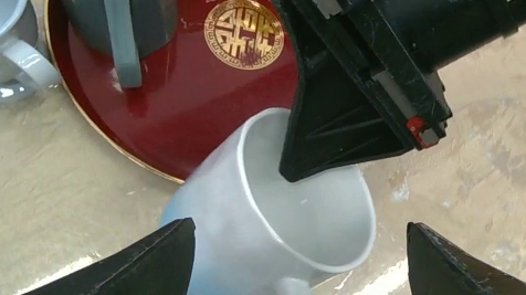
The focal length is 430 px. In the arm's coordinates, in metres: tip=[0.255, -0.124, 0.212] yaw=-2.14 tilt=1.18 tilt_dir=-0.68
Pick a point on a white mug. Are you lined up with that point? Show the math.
White mug: pixel (273, 235)
Going straight down, the gripper lands at: (280, 243)
Offset right in the image ≈ -0.003 m
Offset up in the image ≈ 0.003 m
Image right, in the arm's axes = (cos(yaw), sin(yaw)) = (cos(-2.14), sin(-2.14)) = (-0.539, -0.842)
Image up, in the arm's axes = (-sin(yaw), cos(yaw)) = (0.842, -0.539)
Move = offset right * image right + offset up * image up = -0.003 * (-0.539, -0.842) + 0.003 * (0.842, -0.539) = (0.004, 0.001) m
Target = tip + move = (0.255, -0.124) + (0.004, 0.001) = (0.259, -0.123) m
Distance to move = sqrt(0.004^2 + 0.001^2) = 0.004 m
Lined up (within 0.02 m)? 0.004 < 0.02, so yes
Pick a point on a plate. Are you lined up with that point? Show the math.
Plate: pixel (225, 67)
Going straight down, the gripper lands at: (280, 243)
Offset right in the image ≈ -0.023 m
Offset up in the image ≈ 0.167 m
Image right, in the arm's axes = (cos(yaw), sin(yaw)) = (cos(-2.14), sin(-2.14)) = (-0.539, -0.842)
Image up, in the arm's axes = (-sin(yaw), cos(yaw)) = (0.842, -0.539)
Move = offset right * image right + offset up * image up = -0.023 * (-0.539, -0.842) + 0.167 * (0.842, -0.539) = (0.153, -0.071) m
Target = tip + move = (0.255, -0.124) + (0.153, -0.071) = (0.408, -0.195) m
Distance to move = sqrt(0.153^2 + (-0.071)^2) = 0.169 m
Lined up (within 0.02 m)? 0.169 >= 0.02, so no
